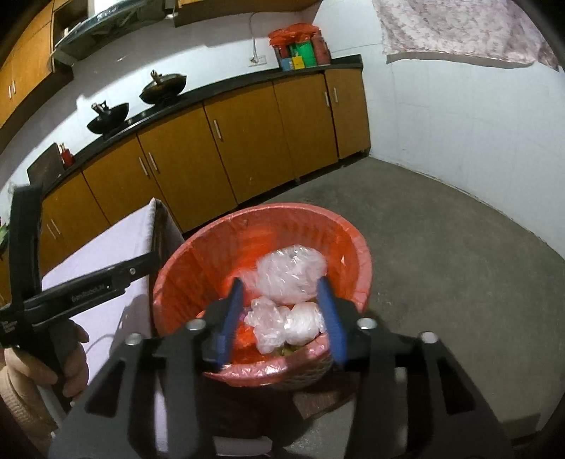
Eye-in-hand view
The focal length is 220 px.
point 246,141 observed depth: 1143 mm
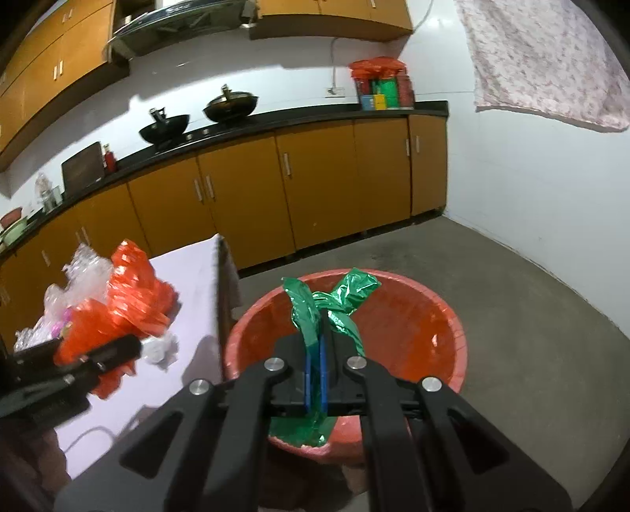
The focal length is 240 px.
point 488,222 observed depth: 1249 mm
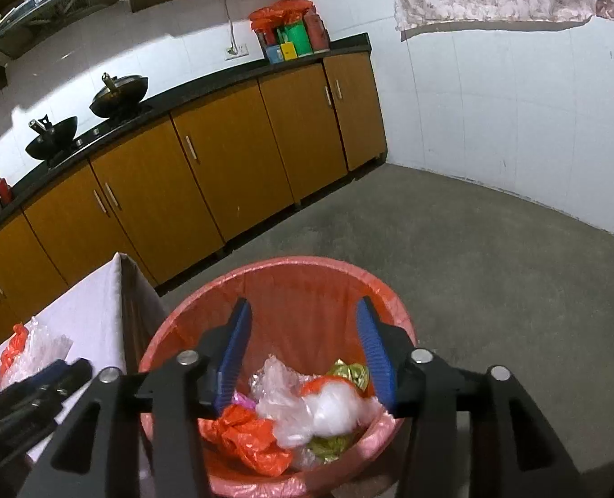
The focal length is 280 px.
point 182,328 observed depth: 305 mm
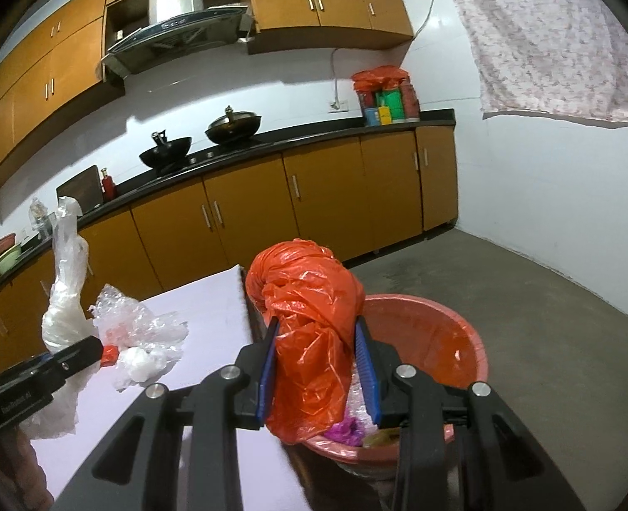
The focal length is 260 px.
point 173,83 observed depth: 1208 mm
